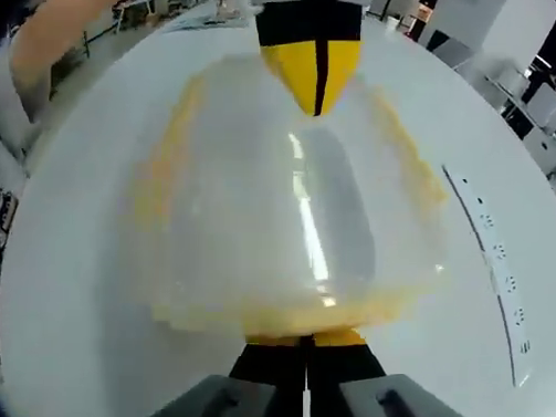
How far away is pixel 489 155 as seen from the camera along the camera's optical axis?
0.983ft

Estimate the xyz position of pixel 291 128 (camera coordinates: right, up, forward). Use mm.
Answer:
(13, 87, 244)

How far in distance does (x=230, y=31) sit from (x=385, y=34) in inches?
30.01

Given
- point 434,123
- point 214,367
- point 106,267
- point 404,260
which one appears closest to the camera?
point 214,367

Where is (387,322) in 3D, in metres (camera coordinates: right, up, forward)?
(0.077, -0.082, 0.139)

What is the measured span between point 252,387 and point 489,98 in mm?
3276

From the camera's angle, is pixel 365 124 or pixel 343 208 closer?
pixel 343 208

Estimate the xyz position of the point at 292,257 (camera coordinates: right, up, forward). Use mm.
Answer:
(10, -35, 164)

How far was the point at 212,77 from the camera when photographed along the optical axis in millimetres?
302

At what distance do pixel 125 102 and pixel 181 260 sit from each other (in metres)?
0.269

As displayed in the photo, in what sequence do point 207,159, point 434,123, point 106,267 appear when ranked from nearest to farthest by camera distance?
point 106,267 → point 207,159 → point 434,123

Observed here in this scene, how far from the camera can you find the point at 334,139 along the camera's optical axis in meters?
0.242

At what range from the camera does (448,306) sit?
0.477 ft

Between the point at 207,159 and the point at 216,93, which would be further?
the point at 216,93

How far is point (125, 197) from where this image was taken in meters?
0.178

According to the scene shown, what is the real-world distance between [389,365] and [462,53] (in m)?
1.673

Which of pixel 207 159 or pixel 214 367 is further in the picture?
pixel 207 159

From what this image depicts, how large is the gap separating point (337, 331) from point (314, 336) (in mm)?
11

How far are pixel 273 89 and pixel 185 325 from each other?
0.962ft

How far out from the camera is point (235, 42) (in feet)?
1.347

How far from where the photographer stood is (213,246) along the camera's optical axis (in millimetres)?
163

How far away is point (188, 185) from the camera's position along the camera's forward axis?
0.624ft

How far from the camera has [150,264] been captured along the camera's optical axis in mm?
149
